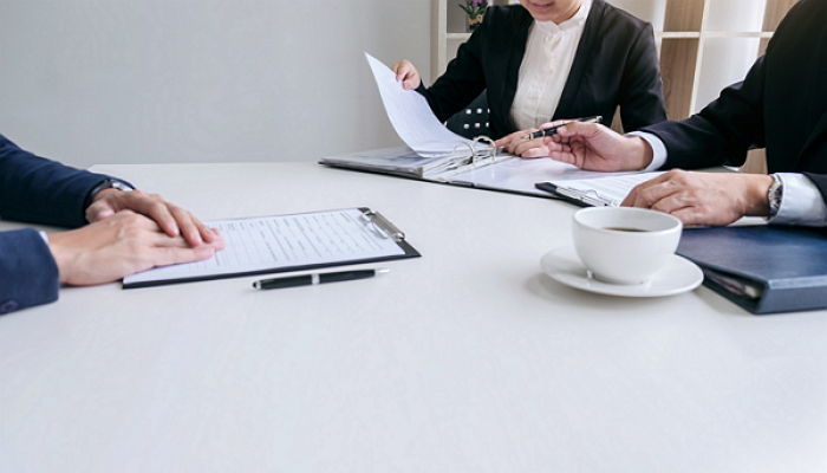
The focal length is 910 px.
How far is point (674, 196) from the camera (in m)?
1.033
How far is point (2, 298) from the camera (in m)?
0.833
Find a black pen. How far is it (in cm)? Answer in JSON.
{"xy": [317, 278], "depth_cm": 90.2}
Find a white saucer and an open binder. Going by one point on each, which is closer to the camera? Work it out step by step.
White saucer: pixel (653, 287), depth ≈ 84.9 cm
Open binder: pixel (466, 168), depth ≈ 140.0 cm
Comparison: 84.9 < 140.0
Closer to the camera: white saucer
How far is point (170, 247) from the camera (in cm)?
95.7
